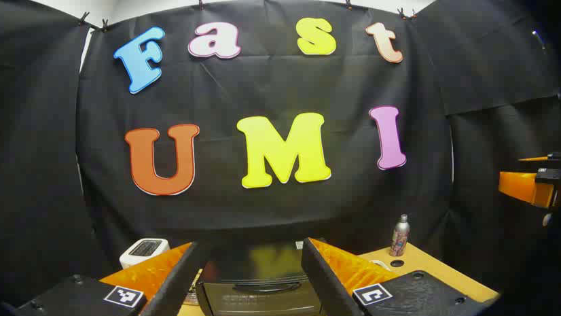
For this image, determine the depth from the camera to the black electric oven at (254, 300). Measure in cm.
Approx. 36.4 cm
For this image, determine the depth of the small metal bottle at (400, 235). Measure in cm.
Approx. 61.7 cm
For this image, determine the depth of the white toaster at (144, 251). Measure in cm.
Approx. 50.5 cm
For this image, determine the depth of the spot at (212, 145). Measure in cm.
Approx. 76.3 cm
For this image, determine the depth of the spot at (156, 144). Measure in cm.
Approx. 73.2 cm
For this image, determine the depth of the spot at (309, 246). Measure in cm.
Approx. 13.8 cm
